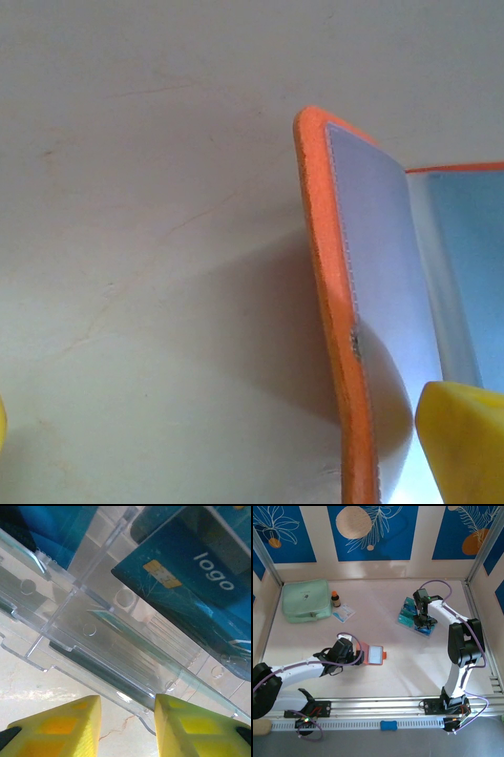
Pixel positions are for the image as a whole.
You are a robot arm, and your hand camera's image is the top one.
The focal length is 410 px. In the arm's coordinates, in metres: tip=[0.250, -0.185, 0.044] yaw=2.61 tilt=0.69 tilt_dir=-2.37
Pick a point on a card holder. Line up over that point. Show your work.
Card holder: at (375, 282)
Where the gripper would land: (187, 390)
Offset right in the picture ≈ 0.039 m
Offset up in the picture ≈ 0.028 m
Picture right, in the arm's axes = (cos(yaw), sin(yaw)) = (cos(2.61), sin(2.61)) = (-0.862, 0.507)
Picture up, in the arm's axes = (-sin(yaw), cos(yaw)) = (-0.507, -0.862)
Move = offset right × picture right + offset up × picture up = 0.039 × (-0.862, 0.507) + 0.028 × (-0.507, -0.862) = (-0.048, -0.004) m
Target = tip + move = (0.250, -0.185) + (-0.048, -0.004) = (0.202, -0.189) m
Distance to move = √((-0.048)² + (-0.004)²) = 0.048 m
Lined up to begin with (within 0.02 m)? 0.048 ≥ 0.02, so no
